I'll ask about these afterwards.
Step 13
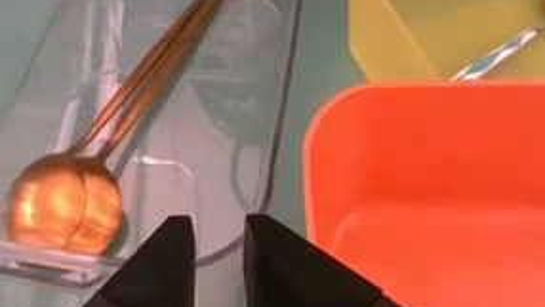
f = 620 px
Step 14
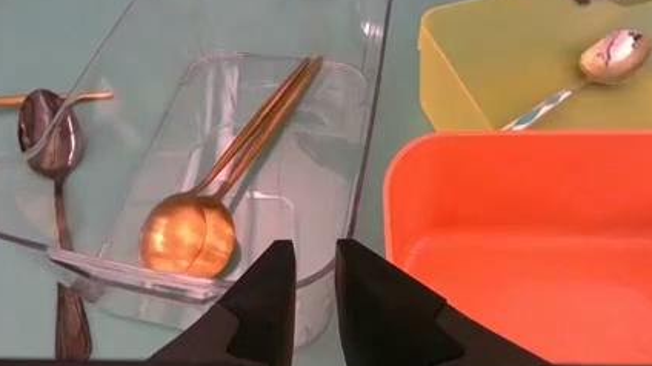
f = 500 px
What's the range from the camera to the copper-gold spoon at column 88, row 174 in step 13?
0.279m
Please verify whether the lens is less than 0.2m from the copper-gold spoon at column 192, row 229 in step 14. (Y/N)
N
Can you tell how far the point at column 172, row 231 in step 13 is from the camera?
0.095m
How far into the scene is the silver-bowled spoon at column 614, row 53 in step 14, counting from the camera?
0.365m
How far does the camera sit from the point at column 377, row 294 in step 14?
0.079m
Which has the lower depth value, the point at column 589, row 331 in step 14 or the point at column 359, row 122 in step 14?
The point at column 589, row 331 in step 14
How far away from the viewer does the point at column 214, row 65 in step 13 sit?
0.363m
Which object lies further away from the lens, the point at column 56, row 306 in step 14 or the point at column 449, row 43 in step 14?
The point at column 449, row 43 in step 14
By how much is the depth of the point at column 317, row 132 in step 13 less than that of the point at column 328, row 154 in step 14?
0.107m
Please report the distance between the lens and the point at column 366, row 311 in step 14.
0.082m
